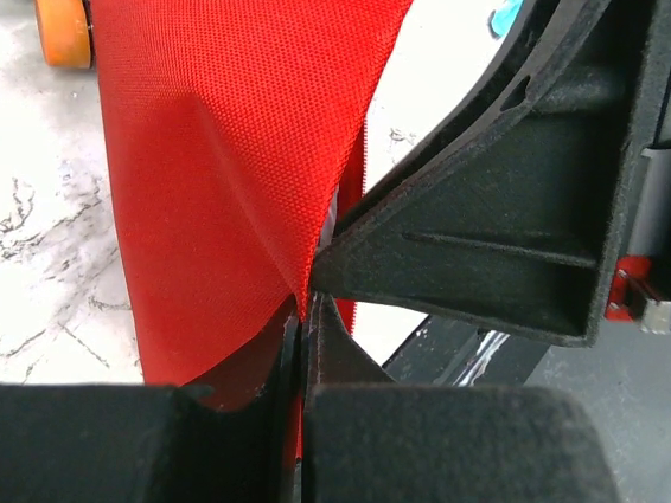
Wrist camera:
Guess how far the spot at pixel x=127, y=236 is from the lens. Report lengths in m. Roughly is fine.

Looking through the camera, the spot at pixel x=127, y=236 is about 0.18 m away.

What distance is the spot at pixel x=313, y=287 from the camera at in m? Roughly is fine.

From the lens, the spot at pixel x=313, y=287 is about 0.14 m away.

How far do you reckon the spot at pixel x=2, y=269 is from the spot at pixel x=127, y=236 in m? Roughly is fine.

The actual distance between the spot at pixel x=2, y=269 and the spot at pixel x=127, y=236 is close to 0.07 m.

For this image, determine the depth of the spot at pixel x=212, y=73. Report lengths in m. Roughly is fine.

From where the picture was taken, the spot at pixel x=212, y=73 is about 0.12 m away.

